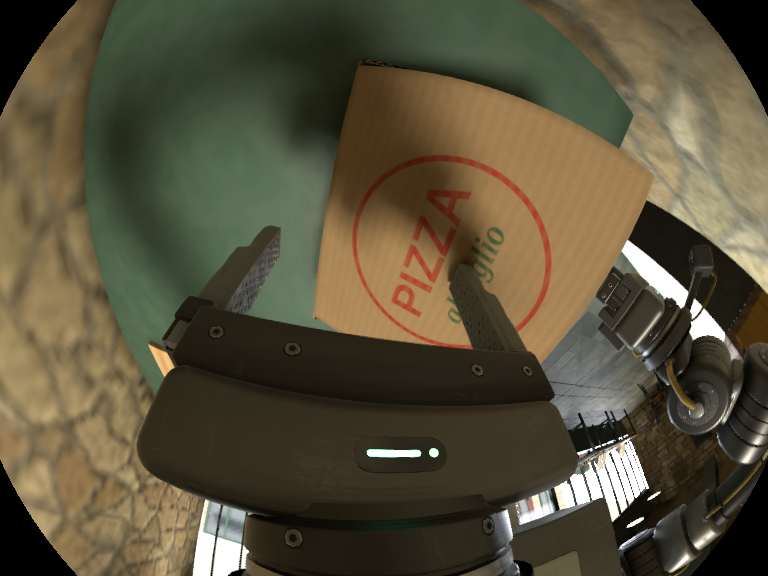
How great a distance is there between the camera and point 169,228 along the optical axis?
10.08 inches

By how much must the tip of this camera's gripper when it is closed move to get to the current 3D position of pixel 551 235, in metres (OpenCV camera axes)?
(0.106, -0.013, -0.027)

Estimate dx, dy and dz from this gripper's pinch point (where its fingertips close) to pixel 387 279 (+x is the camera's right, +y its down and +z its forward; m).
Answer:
(0.011, 0.011, 0.044)

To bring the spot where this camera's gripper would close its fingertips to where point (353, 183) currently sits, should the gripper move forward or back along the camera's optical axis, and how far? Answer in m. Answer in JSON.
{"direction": "forward", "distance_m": 0.022}

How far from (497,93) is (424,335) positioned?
0.590ft

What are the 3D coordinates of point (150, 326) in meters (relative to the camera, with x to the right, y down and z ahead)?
(-0.491, 0.081, 0.368)

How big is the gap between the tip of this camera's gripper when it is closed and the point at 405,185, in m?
0.05

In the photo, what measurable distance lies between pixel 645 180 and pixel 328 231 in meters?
0.23

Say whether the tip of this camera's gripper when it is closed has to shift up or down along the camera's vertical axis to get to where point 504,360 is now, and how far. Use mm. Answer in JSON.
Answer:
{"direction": "down", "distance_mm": 41}

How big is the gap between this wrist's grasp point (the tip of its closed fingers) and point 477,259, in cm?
6.8

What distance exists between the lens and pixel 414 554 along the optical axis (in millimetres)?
21

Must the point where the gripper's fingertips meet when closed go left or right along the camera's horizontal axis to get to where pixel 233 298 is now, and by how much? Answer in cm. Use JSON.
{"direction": "left", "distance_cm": 4.9}

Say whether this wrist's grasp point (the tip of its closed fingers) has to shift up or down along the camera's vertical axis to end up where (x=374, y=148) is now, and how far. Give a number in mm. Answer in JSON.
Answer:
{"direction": "up", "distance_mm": 77}

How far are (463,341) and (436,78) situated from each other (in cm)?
18.4

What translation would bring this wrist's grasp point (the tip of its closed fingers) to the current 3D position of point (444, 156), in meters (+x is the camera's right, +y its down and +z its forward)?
(0.045, -0.062, -0.015)

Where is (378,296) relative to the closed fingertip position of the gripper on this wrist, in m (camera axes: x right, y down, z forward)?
(0.004, 0.025, 0.055)

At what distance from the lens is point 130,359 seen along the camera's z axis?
1.471ft

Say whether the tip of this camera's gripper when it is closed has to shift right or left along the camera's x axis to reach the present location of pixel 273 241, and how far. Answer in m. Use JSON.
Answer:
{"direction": "left", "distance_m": 0.051}

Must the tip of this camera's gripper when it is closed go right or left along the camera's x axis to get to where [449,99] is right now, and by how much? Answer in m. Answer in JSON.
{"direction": "right", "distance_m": 0.047}

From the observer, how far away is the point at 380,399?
0.174ft
